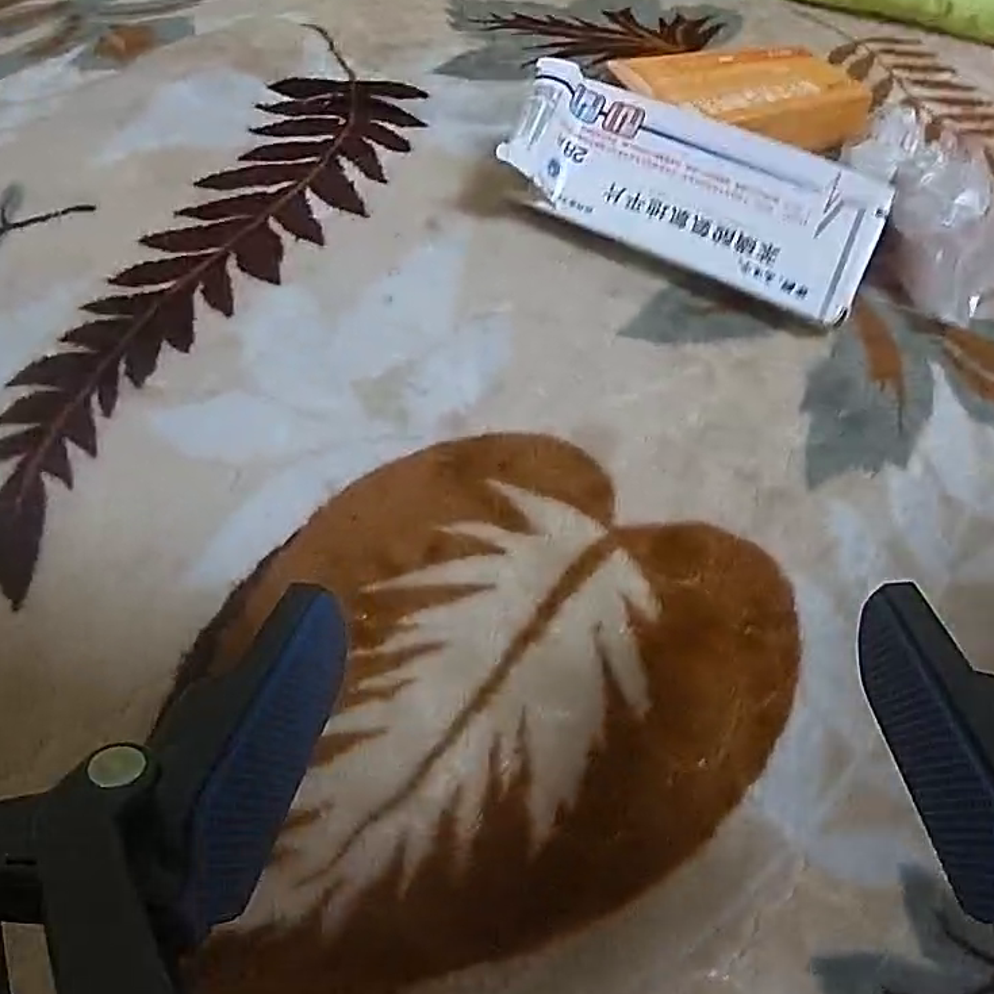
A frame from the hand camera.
(1) With the gripper at the image centre, which of its sides is less likely to bump the white carton near (710, 196), left or right?
Solution: left
(2) Suppose the white carton near (710, 196) gets flicked horizontally so it crosses the whole picture before leaving. Does it go right or left?
Solution: left
